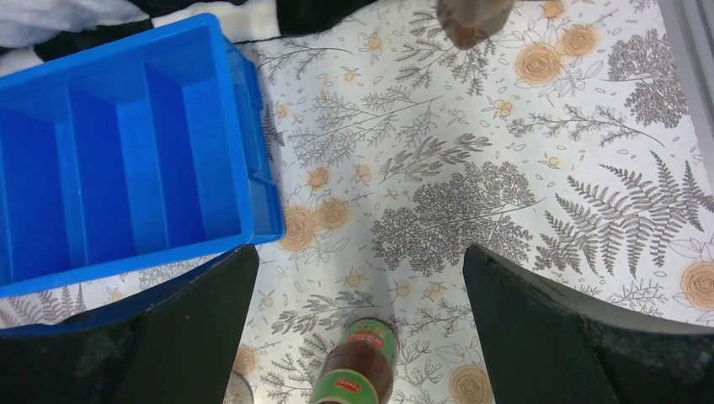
The blue tray seen at x=261, y=194 appears at a camera distance of 12.8 in.
The distance from the camera to the sauce bottle seen at x=358, y=370 comes out to 8.6 in.
The direct distance between the sauce bottle seen at x=358, y=370 and the blue tray seen at x=261, y=194 works out to 6.9 in.
Seen from the camera, the surface at x=632, y=328 lies at a depth of 2.4 in.
From the lens, the surface at x=572, y=136 is about 12.9 in away.
The distance from the camera to the surface at x=559, y=188 comes out to 12.9 in.
The range from the camera to the surface at x=81, y=158 is 13.5 in.
The photo places the surface at x=549, y=248 at a depth of 12.8 in.
